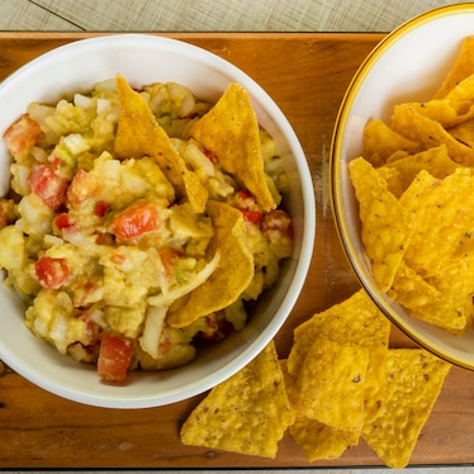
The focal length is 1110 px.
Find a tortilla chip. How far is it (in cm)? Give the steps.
Location: (153, 145)
Edge pixels: (115, 76), (204, 209)
Apparent size = sqrt((204 - 115)^2 + (209 - 76)^2) = 160 px
Physical size: about 6.9 cm
Distance = focal length * physical size / apparent size = 1110 * 6.9 / 160 = 47.9 cm
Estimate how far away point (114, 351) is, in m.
0.494
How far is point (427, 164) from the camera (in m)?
0.532
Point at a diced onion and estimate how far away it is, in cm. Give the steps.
Location: (188, 285)
Edge pixels: (153, 306), (221, 259)
Apparent size = sqrt((221 - 153)^2 + (306 - 259)^2) = 83 px
Physical size: about 3.6 cm
Distance = focal length * physical size / apparent size = 1110 * 3.6 / 83 = 48.1 cm
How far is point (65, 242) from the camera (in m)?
0.487
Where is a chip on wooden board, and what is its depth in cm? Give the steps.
Location: (347, 332)
Edge pixels: (312, 316), (384, 365)
Apparent size = sqrt((384 - 312)^2 + (365 - 316)^2) = 87 px
Physical size: about 4.4 cm
Distance = focal length * physical size / apparent size = 1110 * 4.4 / 87 = 56.1 cm
